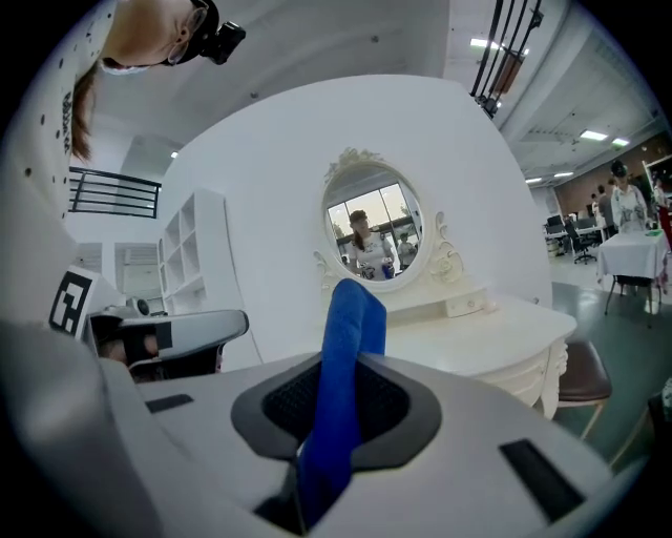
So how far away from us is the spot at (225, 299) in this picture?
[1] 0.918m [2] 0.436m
1
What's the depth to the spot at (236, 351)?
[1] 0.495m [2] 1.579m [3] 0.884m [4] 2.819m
3
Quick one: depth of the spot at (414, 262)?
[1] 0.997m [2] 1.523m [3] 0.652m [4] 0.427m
3
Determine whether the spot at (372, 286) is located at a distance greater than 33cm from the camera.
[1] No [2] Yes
2
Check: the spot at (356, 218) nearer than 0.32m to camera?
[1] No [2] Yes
1
